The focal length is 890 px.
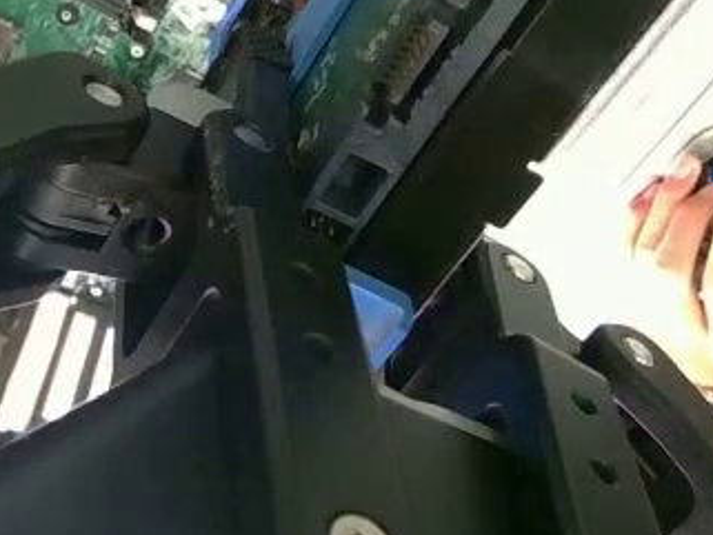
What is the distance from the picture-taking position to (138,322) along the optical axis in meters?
0.109

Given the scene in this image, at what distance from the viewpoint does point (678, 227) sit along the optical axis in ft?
1.563

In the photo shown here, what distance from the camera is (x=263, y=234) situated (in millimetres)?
93

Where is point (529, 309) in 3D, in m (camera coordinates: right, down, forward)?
(0.022, 0.005, 0.117)

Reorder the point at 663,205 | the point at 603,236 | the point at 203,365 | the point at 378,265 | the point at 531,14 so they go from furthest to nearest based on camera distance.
1. the point at 603,236
2. the point at 663,205
3. the point at 378,265
4. the point at 531,14
5. the point at 203,365

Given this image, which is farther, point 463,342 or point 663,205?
point 663,205

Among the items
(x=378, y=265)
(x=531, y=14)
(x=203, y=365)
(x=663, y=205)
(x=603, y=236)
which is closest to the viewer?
(x=203, y=365)

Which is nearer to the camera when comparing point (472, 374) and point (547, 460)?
point (547, 460)

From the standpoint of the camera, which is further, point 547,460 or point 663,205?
point 663,205

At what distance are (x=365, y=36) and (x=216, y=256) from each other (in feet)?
0.148

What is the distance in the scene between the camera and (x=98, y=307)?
535 millimetres

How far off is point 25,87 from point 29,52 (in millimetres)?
369

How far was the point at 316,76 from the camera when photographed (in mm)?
136

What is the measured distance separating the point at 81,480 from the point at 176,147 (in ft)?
0.189

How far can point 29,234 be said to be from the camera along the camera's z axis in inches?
3.93

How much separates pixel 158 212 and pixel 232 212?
0.014 metres

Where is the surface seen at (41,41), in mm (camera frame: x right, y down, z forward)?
(-160, -115, 427)

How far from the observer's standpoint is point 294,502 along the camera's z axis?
65 mm

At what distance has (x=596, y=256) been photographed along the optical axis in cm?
55.1

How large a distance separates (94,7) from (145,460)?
0.388 metres

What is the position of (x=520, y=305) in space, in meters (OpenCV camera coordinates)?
(0.021, 0.005, 0.117)

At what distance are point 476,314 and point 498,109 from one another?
1.03 inches

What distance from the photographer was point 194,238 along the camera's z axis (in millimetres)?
110
